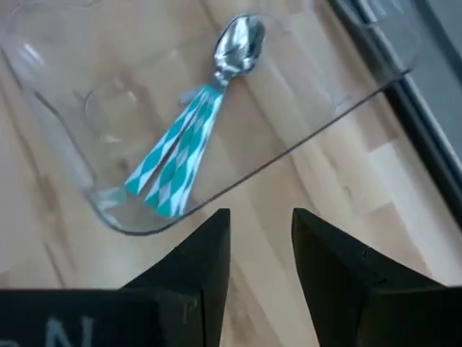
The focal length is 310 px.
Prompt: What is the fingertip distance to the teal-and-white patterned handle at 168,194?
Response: approximately 16.5 cm

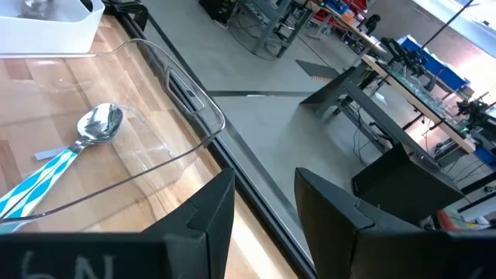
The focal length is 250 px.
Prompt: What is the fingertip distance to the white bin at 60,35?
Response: approximately 41.3 cm

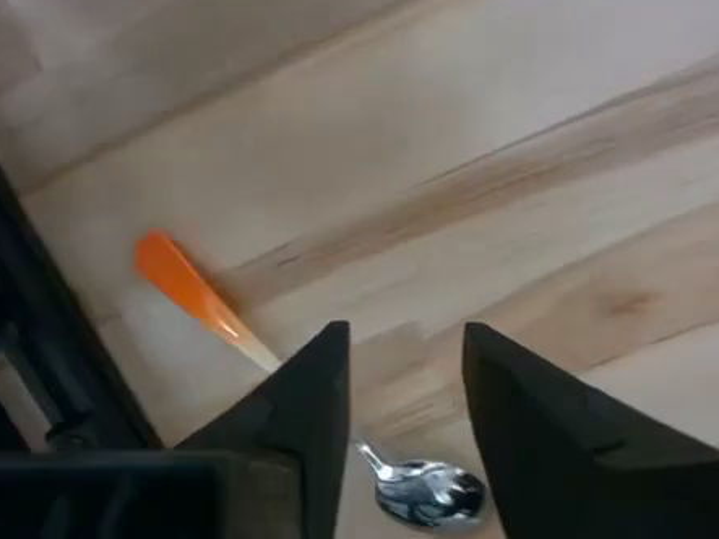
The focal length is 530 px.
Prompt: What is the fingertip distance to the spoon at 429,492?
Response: approximately 12.0 cm

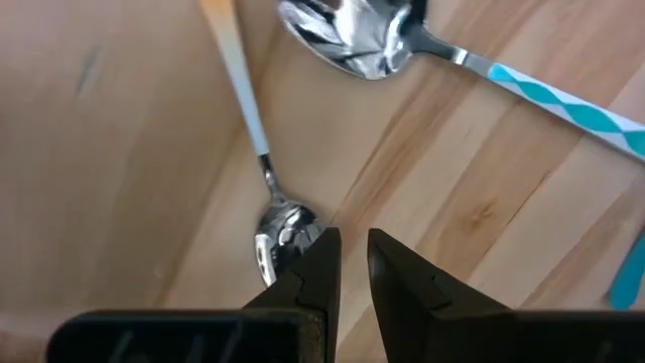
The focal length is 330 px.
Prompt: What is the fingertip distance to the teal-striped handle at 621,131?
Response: approximately 12.6 cm

